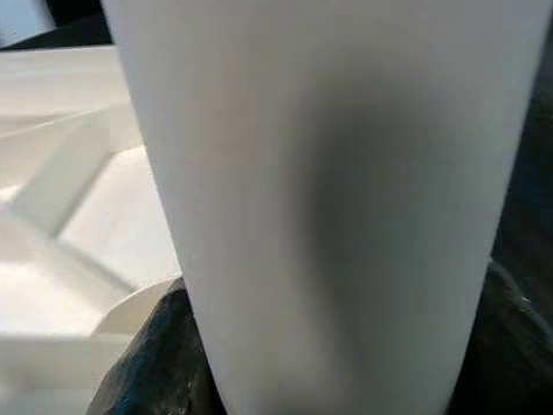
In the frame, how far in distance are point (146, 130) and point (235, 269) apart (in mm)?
19

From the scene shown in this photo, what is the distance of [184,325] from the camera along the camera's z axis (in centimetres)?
6.5

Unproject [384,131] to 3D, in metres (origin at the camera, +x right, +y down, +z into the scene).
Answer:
(0.011, -0.007, 0.046)

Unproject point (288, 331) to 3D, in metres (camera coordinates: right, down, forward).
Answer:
(0.001, 0.014, 0.052)

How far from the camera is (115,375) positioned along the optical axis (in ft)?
0.201

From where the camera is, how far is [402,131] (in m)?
0.047

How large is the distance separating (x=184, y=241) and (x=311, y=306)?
0.016 metres

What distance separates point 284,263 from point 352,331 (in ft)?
0.034

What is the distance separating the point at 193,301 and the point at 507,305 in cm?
4.4

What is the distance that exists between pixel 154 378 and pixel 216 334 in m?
0.011

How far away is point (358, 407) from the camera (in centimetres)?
5.4

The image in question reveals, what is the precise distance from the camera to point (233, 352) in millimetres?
56

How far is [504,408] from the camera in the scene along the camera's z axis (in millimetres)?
58

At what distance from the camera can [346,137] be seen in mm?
47

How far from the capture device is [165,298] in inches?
2.81

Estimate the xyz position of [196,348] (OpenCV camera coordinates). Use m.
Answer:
(-0.011, 0.019, 0.063)

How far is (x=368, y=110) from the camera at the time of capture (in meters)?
0.045
